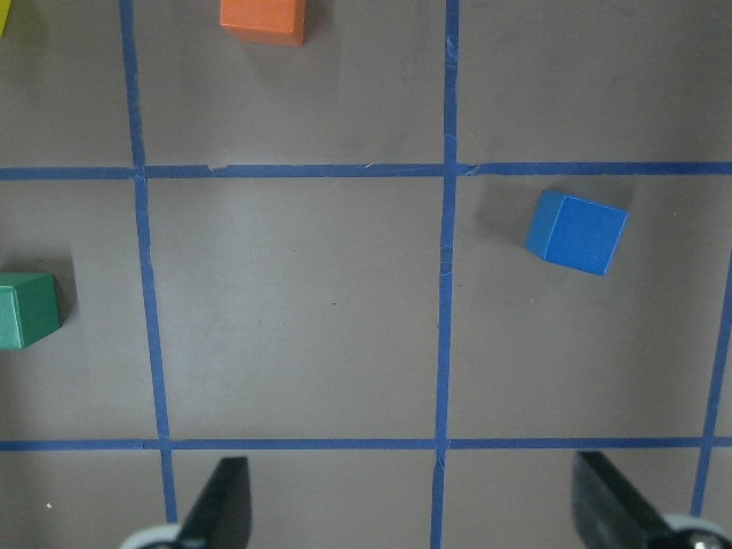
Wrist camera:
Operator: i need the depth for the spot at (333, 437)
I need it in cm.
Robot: Approx. 47.2 centimetres.
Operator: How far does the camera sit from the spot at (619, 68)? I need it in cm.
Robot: Approx. 40.2 centimetres.
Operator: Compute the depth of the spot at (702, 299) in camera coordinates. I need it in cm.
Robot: Approx. 44.2 centimetres.
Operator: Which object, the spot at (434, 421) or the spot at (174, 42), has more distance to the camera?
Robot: The spot at (434, 421).
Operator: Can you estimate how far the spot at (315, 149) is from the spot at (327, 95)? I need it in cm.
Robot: Approx. 4.1 centimetres.
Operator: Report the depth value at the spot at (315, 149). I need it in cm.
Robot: Approx. 41.6 centimetres.
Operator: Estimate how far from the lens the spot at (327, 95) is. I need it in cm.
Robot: Approx. 40.7 centimetres.
